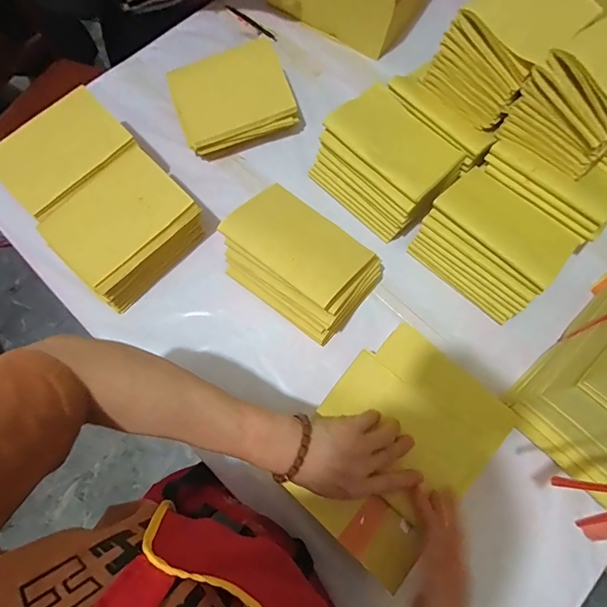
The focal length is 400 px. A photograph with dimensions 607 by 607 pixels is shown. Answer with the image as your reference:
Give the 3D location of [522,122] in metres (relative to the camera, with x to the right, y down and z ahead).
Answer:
(0.274, -0.227, 0.502)

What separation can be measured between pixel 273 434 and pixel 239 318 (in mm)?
250

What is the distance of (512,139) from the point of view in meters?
0.517

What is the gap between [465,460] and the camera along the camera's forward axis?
0.416 m

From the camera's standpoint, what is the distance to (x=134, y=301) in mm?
552

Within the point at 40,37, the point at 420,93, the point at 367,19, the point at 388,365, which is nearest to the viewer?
the point at 388,365

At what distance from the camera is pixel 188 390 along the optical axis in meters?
0.333

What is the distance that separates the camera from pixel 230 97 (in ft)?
1.897

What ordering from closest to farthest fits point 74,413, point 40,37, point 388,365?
1. point 74,413
2. point 388,365
3. point 40,37

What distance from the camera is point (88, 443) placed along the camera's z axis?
134.1 centimetres

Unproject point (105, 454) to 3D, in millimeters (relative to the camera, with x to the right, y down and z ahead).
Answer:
(-657, 502, 1333)

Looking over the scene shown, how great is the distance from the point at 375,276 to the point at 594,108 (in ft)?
0.977

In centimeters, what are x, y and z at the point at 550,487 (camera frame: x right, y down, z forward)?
(29.1, 21.7, 47.2)

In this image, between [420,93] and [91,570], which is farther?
[420,93]

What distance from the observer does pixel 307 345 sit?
54.9 cm

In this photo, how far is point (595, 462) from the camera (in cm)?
42.3

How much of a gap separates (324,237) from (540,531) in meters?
0.426

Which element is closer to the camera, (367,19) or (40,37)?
(367,19)

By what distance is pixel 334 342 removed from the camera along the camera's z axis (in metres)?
0.545

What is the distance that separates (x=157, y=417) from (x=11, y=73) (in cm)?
145.0

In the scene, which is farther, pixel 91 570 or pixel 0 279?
pixel 0 279

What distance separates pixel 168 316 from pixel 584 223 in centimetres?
55.6

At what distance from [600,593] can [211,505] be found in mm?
1452
